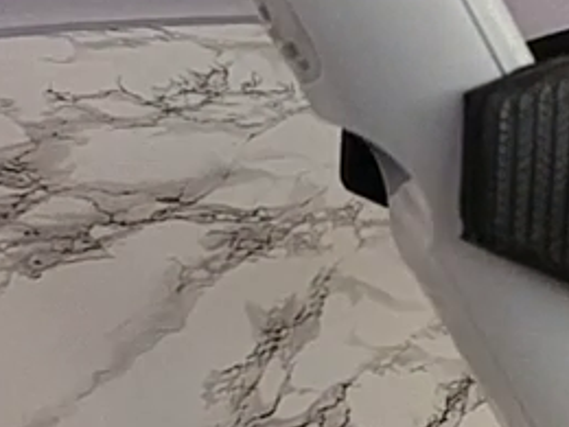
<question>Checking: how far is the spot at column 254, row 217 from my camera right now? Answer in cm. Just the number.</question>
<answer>45.3</answer>
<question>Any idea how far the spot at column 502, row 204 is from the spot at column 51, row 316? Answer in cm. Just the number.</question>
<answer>32.0</answer>
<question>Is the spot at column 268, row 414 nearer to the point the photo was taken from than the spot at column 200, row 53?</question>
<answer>yes</answer>
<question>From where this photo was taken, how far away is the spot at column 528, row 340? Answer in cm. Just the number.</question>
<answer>7.2</answer>
